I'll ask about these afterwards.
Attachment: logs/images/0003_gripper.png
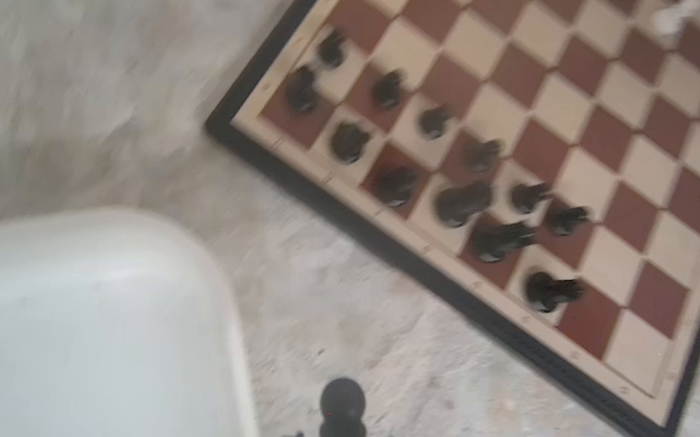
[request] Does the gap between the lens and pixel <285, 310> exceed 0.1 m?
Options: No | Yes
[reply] Yes
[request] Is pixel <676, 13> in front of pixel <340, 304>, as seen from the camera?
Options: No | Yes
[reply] No
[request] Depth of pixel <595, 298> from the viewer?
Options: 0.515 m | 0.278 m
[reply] 0.278 m
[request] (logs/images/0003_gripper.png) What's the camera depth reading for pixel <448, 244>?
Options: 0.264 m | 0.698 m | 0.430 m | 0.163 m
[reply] 0.264 m
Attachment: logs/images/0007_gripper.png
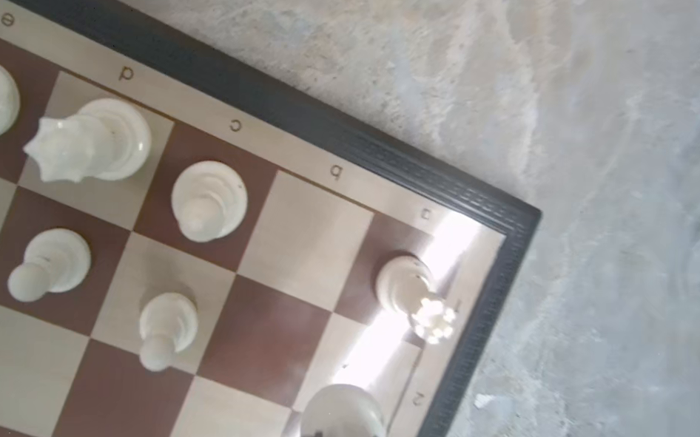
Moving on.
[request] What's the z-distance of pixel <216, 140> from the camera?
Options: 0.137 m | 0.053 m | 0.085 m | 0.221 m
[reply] 0.137 m
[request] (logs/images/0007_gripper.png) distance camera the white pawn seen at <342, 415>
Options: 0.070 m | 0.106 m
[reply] 0.106 m
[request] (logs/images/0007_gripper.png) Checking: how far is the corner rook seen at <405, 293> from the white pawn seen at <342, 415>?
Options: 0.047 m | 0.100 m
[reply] 0.047 m
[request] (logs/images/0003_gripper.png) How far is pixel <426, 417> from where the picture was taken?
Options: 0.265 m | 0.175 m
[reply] 0.265 m
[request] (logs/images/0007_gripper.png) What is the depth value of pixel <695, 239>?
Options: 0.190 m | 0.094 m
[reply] 0.190 m
